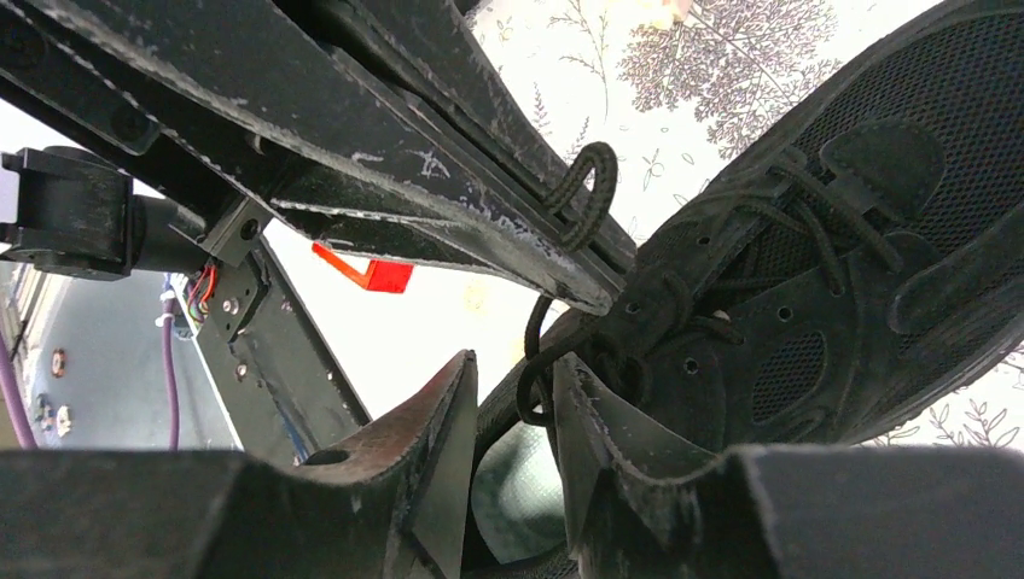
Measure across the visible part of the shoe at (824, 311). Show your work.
Actual size ≈ 10.0 cm
Endpoints: (711, 183), (914, 414)
Size in the image = √((914 − 711)² + (414 − 183)²) = 308 px
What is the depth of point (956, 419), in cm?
18.4
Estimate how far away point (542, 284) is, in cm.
11.7
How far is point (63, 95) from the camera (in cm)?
7.9
